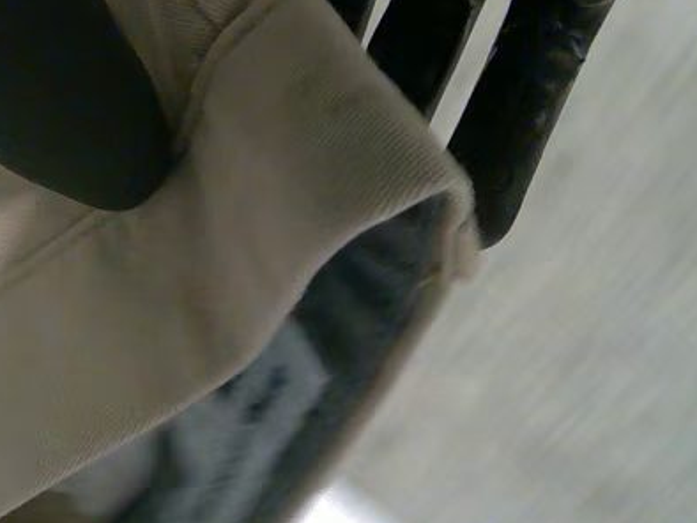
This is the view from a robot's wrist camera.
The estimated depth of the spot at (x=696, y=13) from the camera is 63cm.
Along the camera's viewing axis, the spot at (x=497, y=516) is 70cm out.
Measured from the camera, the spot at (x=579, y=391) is 68cm away.
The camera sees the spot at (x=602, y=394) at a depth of 67cm.
